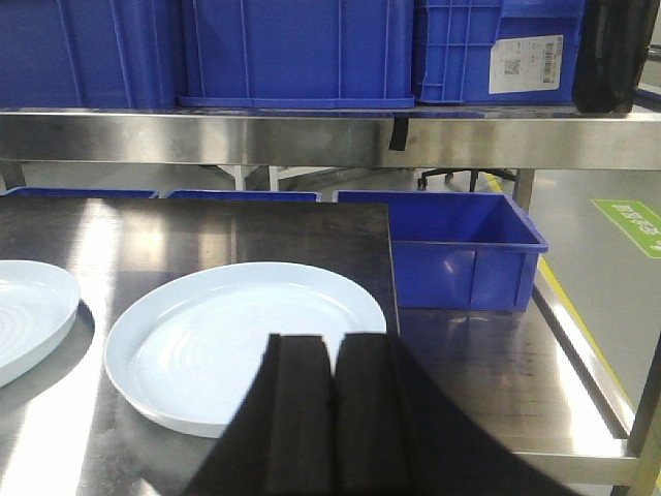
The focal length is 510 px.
true width of the white label at (527, 64) - 98 mm
